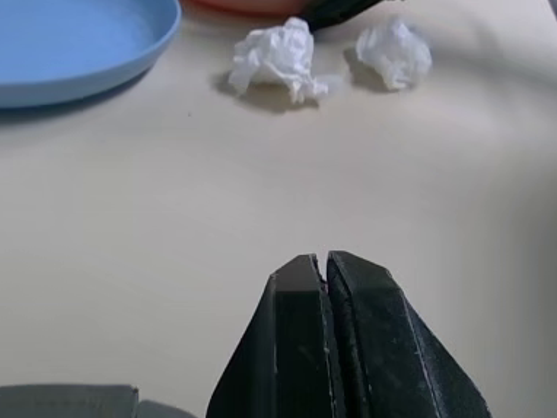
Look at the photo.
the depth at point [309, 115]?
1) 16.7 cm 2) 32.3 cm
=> 2) 32.3 cm
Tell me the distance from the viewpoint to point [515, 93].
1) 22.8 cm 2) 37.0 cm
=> 2) 37.0 cm
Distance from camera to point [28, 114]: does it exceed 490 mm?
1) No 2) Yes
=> 1) No
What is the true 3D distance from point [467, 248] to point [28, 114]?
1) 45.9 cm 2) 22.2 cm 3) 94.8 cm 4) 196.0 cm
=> 2) 22.2 cm
